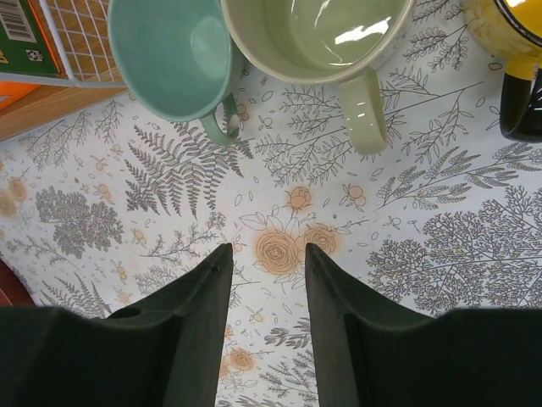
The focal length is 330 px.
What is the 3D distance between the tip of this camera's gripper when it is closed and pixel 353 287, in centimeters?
6.1

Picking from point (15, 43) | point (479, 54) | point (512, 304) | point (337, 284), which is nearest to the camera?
point (337, 284)

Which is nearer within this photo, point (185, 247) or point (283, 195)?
point (283, 195)

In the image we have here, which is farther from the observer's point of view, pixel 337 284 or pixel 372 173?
pixel 372 173

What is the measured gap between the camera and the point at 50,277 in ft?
1.419

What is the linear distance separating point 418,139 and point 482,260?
9.8 centimetres

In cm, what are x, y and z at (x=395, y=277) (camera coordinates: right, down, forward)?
(9.8, 5.5, 26.0)

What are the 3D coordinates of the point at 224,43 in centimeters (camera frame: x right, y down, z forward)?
(-3.4, -12.0, 24.3)

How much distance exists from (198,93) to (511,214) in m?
0.231

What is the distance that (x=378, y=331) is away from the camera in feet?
0.155

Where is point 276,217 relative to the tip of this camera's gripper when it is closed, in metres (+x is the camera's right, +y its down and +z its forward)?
(0.006, -0.011, 0.132)

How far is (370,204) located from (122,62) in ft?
0.650

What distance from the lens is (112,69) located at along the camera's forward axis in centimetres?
27.4

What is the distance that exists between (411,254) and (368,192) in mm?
57

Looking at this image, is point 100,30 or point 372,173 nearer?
point 372,173

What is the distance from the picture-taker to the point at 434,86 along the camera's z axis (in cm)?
20.8

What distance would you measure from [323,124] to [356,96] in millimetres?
87

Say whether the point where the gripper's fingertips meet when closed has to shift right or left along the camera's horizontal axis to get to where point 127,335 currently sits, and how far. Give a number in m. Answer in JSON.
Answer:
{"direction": "left", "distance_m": 0.018}

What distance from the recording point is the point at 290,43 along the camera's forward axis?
0.716 ft

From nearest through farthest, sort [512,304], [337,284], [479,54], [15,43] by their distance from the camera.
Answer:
1. [337,284]
2. [479,54]
3. [512,304]
4. [15,43]

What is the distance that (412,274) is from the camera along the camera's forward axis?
254 millimetres

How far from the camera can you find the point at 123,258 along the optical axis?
36.8cm

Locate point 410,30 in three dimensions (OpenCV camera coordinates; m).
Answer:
(0.086, -0.109, 0.203)

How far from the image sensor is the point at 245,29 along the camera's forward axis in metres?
0.161

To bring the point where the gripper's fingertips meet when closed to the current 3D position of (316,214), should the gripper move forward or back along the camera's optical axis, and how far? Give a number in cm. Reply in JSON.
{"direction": "forward", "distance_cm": 11.7}

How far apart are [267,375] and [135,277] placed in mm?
178

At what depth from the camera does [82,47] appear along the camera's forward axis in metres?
0.279
